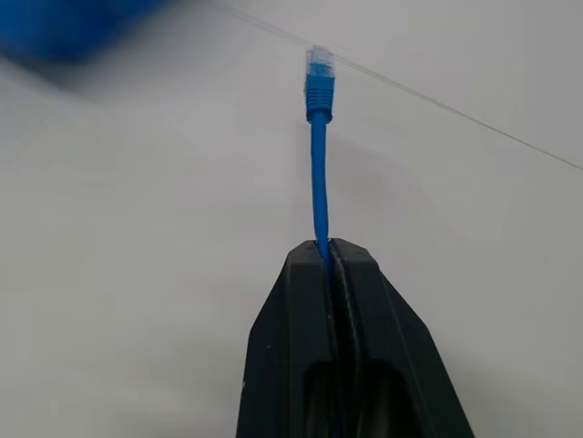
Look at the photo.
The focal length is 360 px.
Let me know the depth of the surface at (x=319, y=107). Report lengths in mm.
Around 106 mm.
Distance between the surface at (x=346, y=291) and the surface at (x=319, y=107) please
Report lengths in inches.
That's roughly 2.3 in.
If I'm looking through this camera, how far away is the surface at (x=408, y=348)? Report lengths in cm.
It's roughly 6.1 cm from the lens.
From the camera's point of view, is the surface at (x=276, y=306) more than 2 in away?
Yes
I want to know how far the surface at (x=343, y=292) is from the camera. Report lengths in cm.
Somewhere near 7.1 cm.
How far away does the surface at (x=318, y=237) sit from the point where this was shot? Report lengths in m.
Estimated at 0.093 m.
